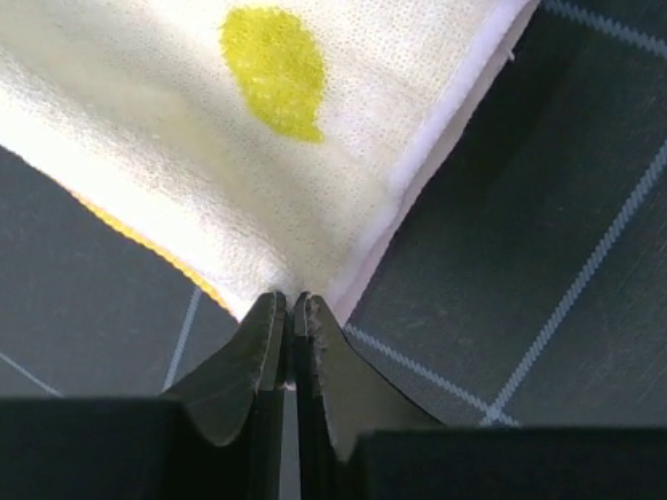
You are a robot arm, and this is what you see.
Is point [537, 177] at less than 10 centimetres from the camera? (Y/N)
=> N
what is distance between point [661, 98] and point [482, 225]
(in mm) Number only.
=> 53
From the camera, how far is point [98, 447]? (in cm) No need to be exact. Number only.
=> 3
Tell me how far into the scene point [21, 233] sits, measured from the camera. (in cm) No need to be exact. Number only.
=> 25
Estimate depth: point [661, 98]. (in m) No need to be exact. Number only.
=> 0.15
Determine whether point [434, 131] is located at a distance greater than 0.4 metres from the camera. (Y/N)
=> N
